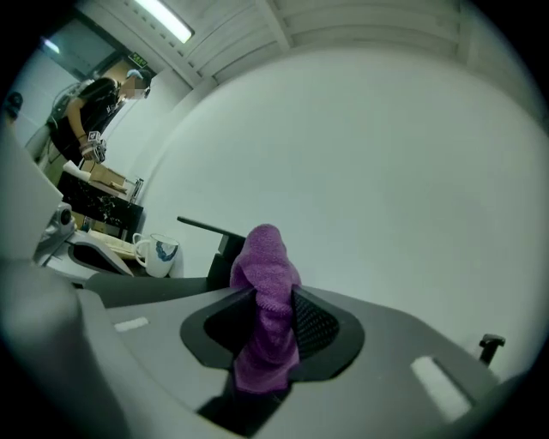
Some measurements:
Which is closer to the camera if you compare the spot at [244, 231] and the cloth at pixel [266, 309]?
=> cloth at pixel [266, 309]
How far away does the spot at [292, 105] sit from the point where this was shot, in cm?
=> 29.6
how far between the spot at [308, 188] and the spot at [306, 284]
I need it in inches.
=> 5.4
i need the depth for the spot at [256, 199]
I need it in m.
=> 0.230
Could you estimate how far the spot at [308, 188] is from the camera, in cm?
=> 19.3
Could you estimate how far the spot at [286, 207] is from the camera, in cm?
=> 19.8
